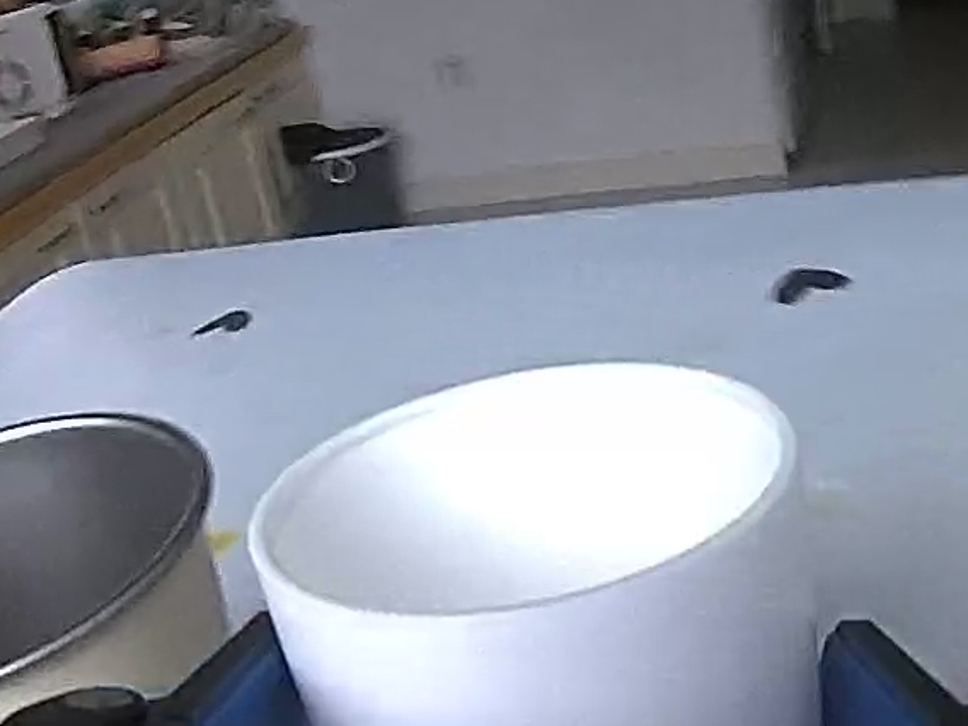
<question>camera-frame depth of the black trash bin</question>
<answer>Roughly 107.7in</answer>
